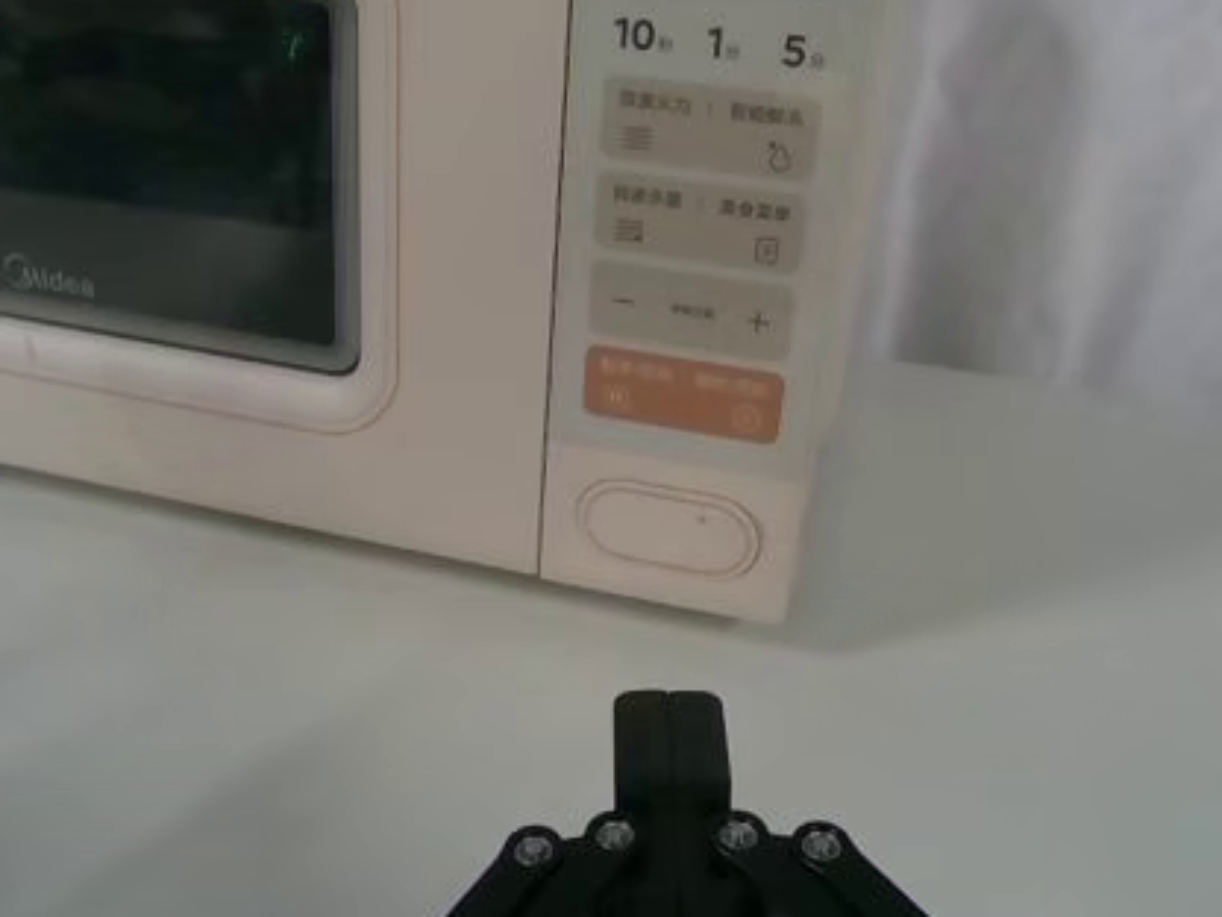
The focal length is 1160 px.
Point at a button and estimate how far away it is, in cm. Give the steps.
Position in the image: (691, 533)
Edge pixels: (581, 509), (759, 545)
Size in pixels = sqrt((759 - 581)^2 + (545 - 509)^2) = 182 px
Actual size: about 5.6 cm
Distance = focal length * actual size / size in pixels = 1160 * 5.6 / 182 = 35.7 cm
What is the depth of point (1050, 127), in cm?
62.1
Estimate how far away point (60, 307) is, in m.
0.394
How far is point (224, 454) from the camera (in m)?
0.391
